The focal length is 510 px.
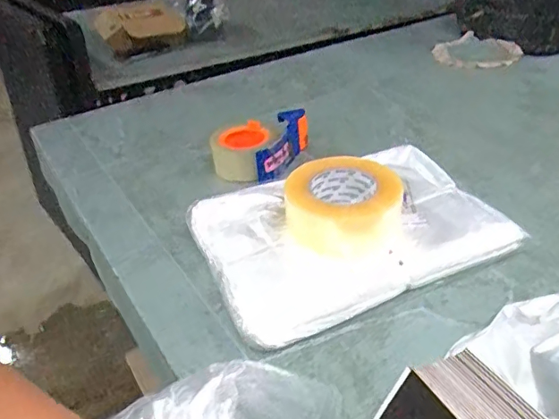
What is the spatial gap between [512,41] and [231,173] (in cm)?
82.5

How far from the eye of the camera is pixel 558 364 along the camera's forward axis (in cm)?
35.6

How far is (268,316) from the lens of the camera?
0.50 meters

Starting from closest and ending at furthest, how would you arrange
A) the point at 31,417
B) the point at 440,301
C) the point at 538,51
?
the point at 31,417
the point at 440,301
the point at 538,51

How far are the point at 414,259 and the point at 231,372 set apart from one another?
313 millimetres

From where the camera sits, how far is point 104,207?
0.77m

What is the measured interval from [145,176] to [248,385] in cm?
56.4

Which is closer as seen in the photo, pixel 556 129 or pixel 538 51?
pixel 556 129

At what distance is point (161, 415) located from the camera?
10.91 inches

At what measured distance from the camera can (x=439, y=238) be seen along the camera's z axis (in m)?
0.58

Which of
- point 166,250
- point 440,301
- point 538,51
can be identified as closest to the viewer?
point 440,301

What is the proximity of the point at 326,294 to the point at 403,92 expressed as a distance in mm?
632

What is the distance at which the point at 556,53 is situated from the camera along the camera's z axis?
1.18 metres

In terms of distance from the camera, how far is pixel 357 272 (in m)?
0.54

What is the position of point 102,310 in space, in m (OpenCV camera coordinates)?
(-0.658, 0.376, 1.892)

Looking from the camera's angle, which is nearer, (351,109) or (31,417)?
(31,417)

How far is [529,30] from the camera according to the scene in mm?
1149

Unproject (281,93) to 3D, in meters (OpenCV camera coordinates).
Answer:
(0.004, -0.237, 1.037)

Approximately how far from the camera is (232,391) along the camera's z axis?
28.8cm

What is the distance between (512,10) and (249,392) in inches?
47.21

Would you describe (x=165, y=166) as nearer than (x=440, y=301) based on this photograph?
No

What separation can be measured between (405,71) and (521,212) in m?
0.61

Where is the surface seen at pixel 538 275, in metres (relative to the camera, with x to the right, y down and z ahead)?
(0.288, 0.074, 0.563)
